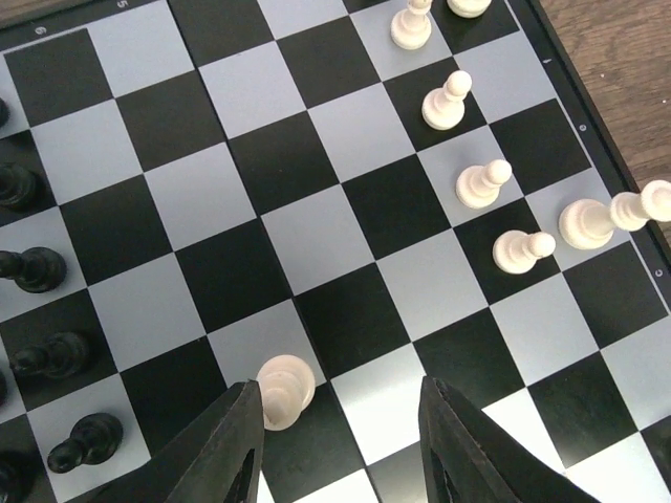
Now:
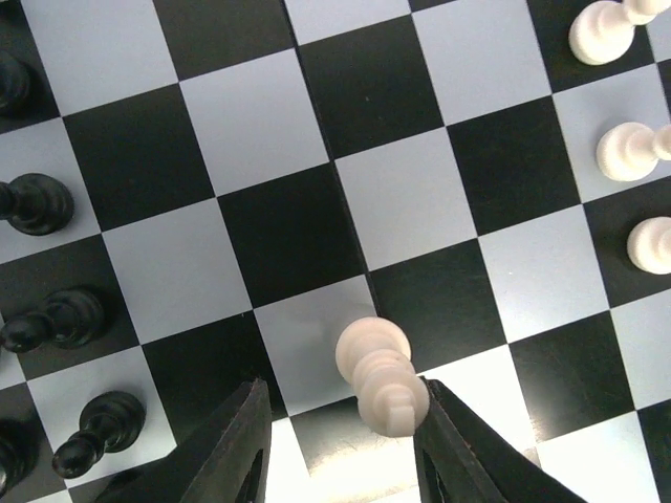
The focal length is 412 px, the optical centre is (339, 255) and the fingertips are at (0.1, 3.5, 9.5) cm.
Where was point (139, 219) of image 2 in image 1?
[116, 274]
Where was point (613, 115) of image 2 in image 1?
[464, 163]
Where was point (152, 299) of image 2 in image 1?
[127, 334]
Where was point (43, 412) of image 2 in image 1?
[39, 438]
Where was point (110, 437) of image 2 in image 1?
[94, 447]
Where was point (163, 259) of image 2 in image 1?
[134, 302]
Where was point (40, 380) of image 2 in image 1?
[37, 411]
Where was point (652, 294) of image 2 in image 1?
[519, 291]
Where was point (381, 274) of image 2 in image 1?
[303, 297]
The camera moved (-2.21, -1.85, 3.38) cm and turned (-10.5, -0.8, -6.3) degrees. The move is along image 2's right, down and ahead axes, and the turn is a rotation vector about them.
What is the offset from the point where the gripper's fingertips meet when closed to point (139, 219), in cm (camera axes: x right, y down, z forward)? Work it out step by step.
In image 1: (116, 274)
Lens distortion: small
Without the rotation = (116, 274) rotated by (10.5, 0.8, 6.3) degrees = (124, 174)
Parallax in y = 174 - 219 = -45 px
Pixels from centre = 174 - 255 = -81 px
Depth = (focal length * move down - pixels from centre * move ahead) / parallax = (412 * (-1.85) - (-81) * 3.38) / (-45) = (-762.2 - (-273.78)) / (-45) = -488.42 / (-45) = 10.9 cm
Right of the camera = (x - centre x) * depth / focal length = (139 - 339) * 10.9 / 412 = -5.3 cm
Down from the camera = (y - centre y) * depth / focal length = (219 - 255) * 10.9 / 412 = -1.0 cm
From the fingertips = (right, down, depth) - fingertips = (-5.3, -1.0, 10.9) - (0.1, 3.5, 9.5) = (-5.4, -4.5, 1.4) cm
Between the fingers? no
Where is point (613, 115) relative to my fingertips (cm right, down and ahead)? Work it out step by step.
In image 1: (464, 163)
Lens distortion: small
Without the rotation = (464, 163) rotated by (10.5, 0.8, 6.3) degrees = (492, 95)
Parallax in x = 492 - 613 = -121 px
Pixels from centre = 492 - 339 = 153 px
Depth = (focal length * move right - pixels from centre * move ahead) / parallax = (412 * (-2.21) - 153 * 3.38) / (-121) = (-910.52 - 517.14) / (-121) = -1427.66 / (-121) = 11.8 cm
Right of the camera ~ 8.0 cm
Down from the camera ~ -4.1 cm
From the fingertips = (right, down, depth) - fingertips = (8.0, -4.1, 11.8) - (0.1, 3.5, 9.5) = (7.9, -7.6, 2.3) cm
Between the fingers? no
